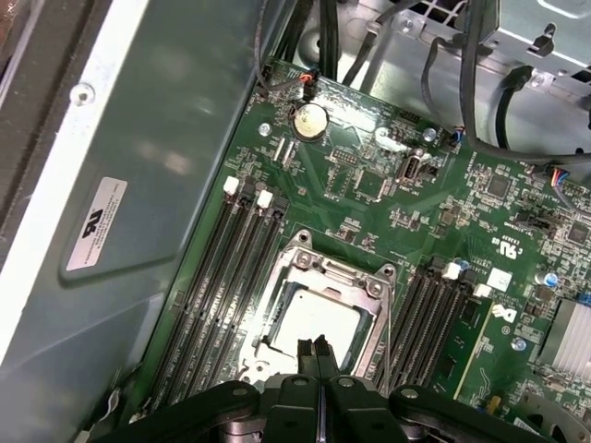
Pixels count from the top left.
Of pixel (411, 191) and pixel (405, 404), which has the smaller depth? pixel (405, 404)
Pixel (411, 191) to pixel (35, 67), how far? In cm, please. about 19.6 cm
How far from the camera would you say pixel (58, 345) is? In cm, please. about 12.0 cm
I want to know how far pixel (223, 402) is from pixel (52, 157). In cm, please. about 7.2 cm
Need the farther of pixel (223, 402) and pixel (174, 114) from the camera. pixel (174, 114)
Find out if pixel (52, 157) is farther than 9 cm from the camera no
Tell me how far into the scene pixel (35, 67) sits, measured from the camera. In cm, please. about 7.2 cm
